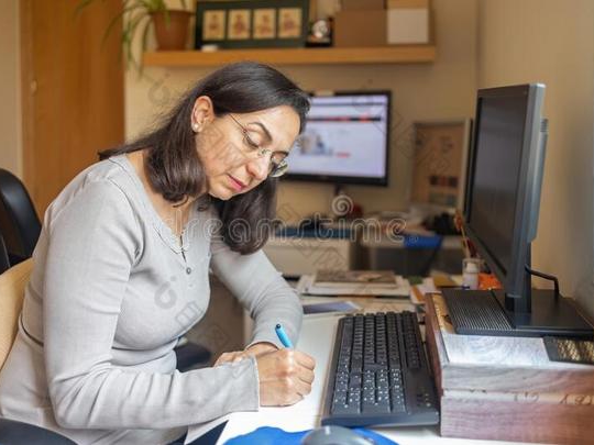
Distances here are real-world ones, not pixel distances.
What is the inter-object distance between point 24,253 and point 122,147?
1.25ft

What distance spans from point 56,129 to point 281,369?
10.8 feet

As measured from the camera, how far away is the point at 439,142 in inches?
109

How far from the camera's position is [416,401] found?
98 cm

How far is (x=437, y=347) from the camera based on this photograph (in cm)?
102

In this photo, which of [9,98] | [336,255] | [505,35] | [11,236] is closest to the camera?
[11,236]

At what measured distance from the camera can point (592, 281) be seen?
120 cm

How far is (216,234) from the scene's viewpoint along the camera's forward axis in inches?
58.3

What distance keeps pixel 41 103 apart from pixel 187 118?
3.07m

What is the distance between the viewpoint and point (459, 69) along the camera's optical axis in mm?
2940

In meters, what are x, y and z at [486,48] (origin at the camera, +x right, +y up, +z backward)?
(0.71, 0.65, -2.55)

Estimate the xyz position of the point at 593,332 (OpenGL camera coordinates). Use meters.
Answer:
(0.45, -0.17, -1.04)

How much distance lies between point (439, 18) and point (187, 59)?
1093 mm

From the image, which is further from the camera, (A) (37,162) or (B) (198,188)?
(A) (37,162)

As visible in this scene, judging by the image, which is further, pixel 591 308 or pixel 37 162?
pixel 37 162

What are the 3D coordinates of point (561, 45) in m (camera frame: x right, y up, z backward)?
(0.54, 0.36, -1.40)

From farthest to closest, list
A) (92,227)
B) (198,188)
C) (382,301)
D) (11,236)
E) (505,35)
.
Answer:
(505,35)
(382,301)
(11,236)
(198,188)
(92,227)

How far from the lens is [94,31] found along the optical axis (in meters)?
3.82

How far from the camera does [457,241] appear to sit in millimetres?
2549

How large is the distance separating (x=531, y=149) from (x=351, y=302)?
0.89 meters

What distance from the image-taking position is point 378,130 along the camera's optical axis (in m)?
2.78

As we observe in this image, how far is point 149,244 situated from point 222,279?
414 mm
